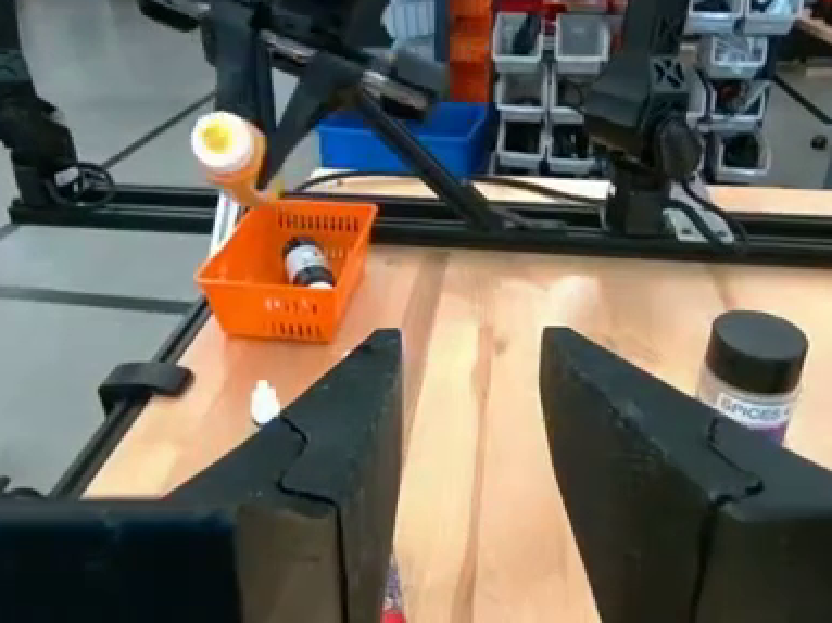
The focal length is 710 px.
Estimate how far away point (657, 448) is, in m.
0.067
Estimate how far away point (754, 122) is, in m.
2.136
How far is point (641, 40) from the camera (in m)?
0.589
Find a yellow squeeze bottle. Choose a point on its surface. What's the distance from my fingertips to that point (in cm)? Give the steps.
Where the fingertips would meet: pixel (469, 356), depth ≈ 10.9 cm
Yellow squeeze bottle: pixel (227, 137), depth ≈ 36.2 cm
Forward = object depth - fingertip depth = 36.2 - 10.9 = 25.3 cm
Right of the fingertips ≈ -10.0 cm
Down from the fingertips ≈ -6.9 cm
Total distance = sqrt(forward^2 + right^2 + down^2) = sqrt(25.3^2 + (-10.0)^2 + (-6.9)^2) = 28.1 cm
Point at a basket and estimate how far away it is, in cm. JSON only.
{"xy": [263, 309], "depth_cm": 53.3}
